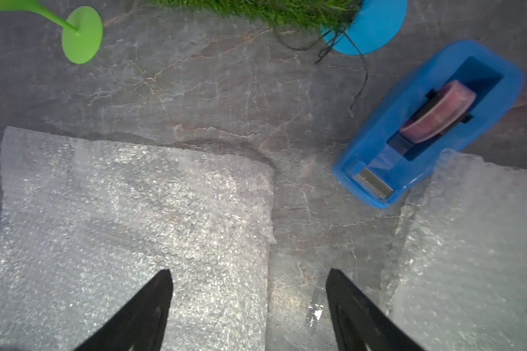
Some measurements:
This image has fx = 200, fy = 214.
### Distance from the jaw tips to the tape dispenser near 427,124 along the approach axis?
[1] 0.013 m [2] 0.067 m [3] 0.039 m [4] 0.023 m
[2]

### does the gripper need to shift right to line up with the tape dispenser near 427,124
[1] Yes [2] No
[1]

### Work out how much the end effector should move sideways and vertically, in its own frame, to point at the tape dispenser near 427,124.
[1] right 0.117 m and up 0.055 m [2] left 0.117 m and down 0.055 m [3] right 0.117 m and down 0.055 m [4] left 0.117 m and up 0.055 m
[1]

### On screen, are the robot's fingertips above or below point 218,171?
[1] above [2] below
[2]

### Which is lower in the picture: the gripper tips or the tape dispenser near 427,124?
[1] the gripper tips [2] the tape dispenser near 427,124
[1]

